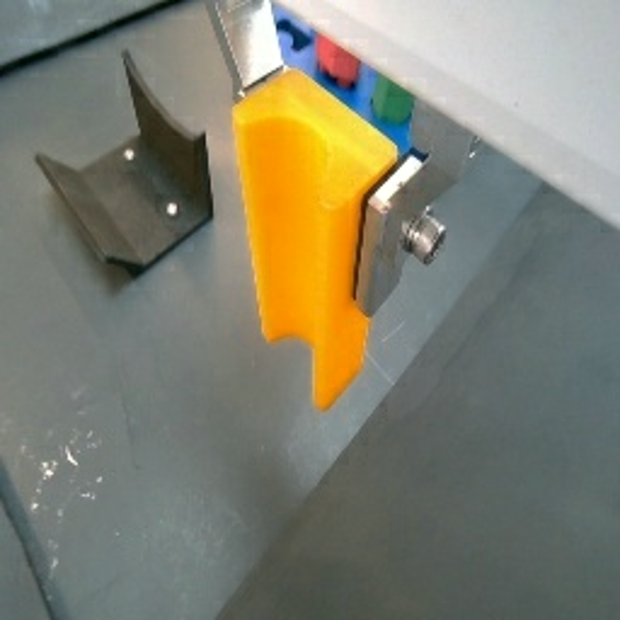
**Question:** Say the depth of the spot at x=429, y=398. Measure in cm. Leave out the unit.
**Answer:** 26.9

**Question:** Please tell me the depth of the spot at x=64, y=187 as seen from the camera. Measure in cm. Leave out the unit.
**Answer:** 32.5

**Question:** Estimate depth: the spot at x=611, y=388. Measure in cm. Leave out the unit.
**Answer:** 19.8

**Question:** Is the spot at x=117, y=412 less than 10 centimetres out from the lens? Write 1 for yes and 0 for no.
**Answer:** 0

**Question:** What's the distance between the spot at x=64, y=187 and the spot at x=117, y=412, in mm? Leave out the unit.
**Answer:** 160

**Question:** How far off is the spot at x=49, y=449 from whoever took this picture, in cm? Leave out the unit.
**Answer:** 26.8

